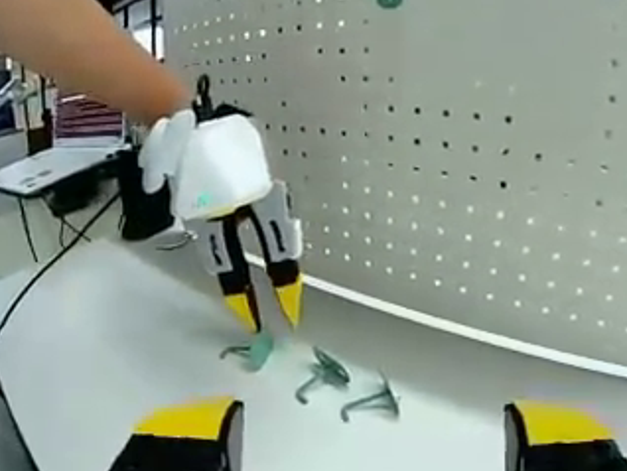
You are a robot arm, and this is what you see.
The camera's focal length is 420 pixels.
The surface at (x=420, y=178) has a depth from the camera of 346 mm.
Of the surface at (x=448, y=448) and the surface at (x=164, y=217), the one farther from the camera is the surface at (x=164, y=217).
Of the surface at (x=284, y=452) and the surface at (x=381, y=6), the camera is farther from the surface at (x=381, y=6).
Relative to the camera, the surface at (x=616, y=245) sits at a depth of 254 mm.
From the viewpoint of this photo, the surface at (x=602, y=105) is 228 mm away.
